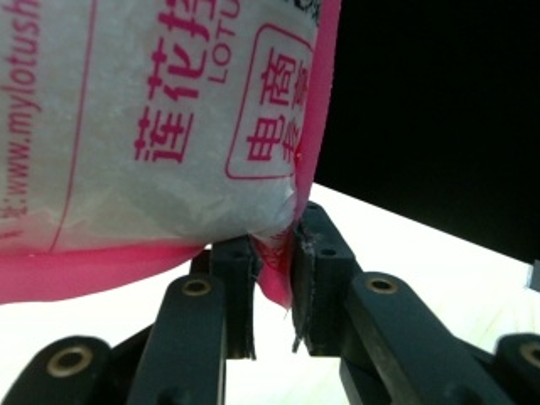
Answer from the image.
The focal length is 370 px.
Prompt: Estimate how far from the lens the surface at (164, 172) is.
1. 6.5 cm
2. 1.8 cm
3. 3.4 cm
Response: 1.

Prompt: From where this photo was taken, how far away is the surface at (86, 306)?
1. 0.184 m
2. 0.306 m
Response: 1.

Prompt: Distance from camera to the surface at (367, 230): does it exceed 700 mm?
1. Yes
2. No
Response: 2.

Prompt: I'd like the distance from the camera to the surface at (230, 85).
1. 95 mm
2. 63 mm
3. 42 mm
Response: 2.

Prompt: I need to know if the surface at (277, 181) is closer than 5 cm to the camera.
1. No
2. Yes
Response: 1.

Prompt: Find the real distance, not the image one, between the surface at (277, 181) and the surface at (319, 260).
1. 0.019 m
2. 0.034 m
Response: 1.

